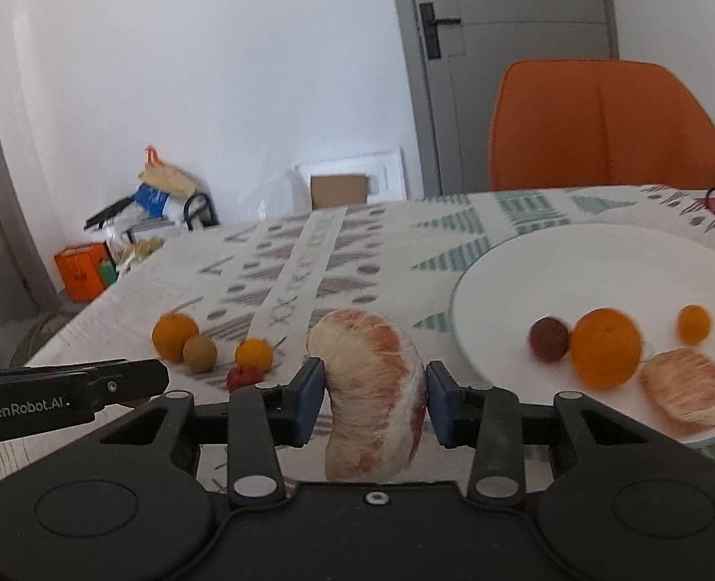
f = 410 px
Query: distance camera the surface at <492, 223>
Options: 0.67 metres | 0.39 metres
Result: 0.39 metres
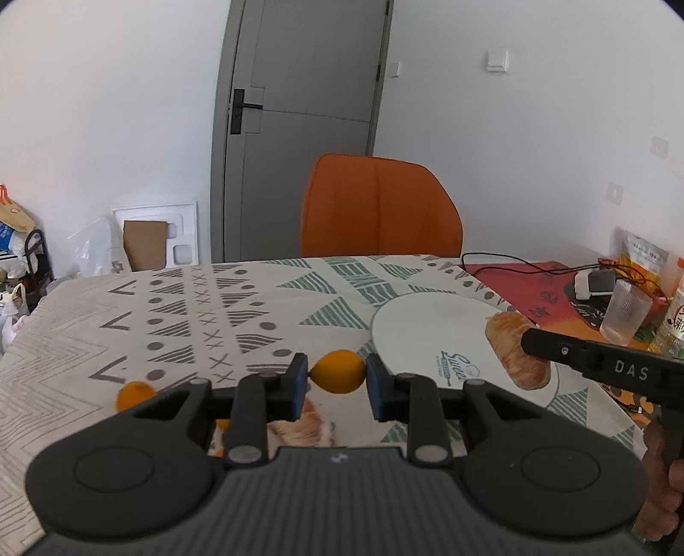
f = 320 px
Query: distance camera the surface at <421, 42>
Options: 1.96 metres | 0.42 metres | 0.70 metres | 1.18 metres
Result: 1.18 metres
